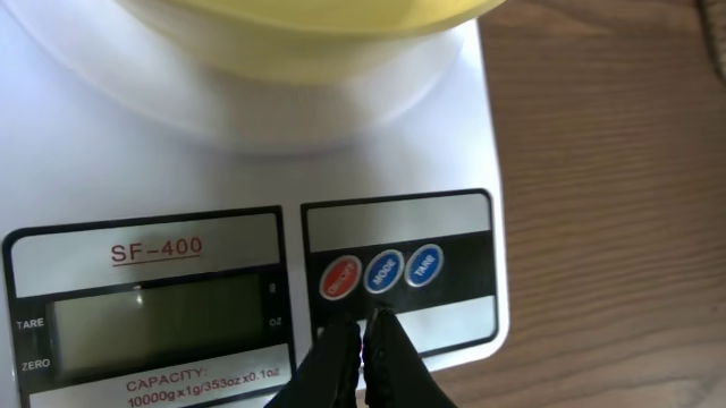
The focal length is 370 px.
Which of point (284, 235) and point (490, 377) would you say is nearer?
point (284, 235)

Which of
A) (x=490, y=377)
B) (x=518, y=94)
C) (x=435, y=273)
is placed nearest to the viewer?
(x=435, y=273)

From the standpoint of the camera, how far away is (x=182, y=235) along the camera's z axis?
0.100 m

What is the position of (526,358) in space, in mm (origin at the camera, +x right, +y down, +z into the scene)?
(67, 65, 153)

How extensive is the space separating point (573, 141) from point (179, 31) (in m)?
0.167

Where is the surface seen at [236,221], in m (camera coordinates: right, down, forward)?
(-0.037, 0.005, 0.104)

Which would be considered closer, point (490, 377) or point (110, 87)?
point (110, 87)

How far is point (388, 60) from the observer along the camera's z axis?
115mm

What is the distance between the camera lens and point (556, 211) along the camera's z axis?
0.544 feet

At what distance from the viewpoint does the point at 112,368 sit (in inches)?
3.75

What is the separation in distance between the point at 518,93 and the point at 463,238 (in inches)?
3.23

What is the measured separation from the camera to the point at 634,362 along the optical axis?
170 mm

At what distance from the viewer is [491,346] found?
132mm

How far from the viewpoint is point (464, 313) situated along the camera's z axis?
128mm

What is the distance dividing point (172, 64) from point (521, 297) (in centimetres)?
15.0

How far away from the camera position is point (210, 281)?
10.2 cm

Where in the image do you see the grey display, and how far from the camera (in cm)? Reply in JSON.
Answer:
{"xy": [159, 321], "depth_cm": 9.9}

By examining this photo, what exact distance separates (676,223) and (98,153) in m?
0.249
